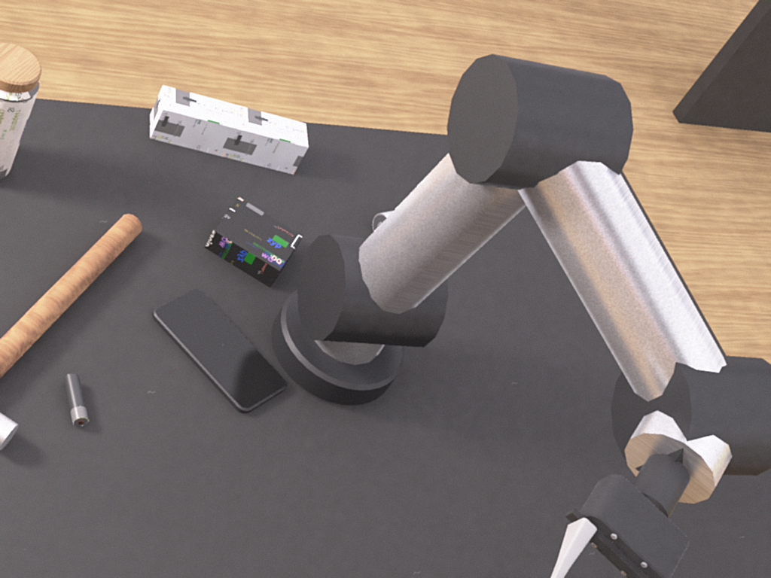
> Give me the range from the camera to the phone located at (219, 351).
1.40 m
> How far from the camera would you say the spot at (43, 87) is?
2.51 m
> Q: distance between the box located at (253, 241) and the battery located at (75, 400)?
0.30 m
